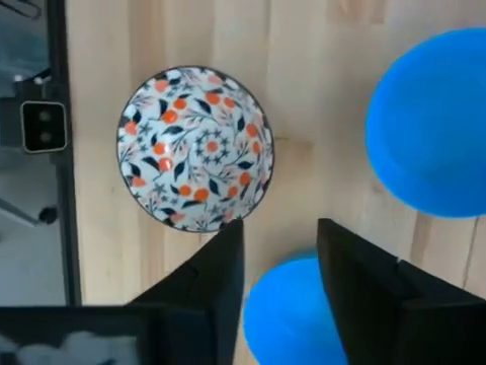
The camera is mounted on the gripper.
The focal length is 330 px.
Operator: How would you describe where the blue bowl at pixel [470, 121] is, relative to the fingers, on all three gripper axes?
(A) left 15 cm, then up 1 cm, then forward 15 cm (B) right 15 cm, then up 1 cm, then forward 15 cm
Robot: B
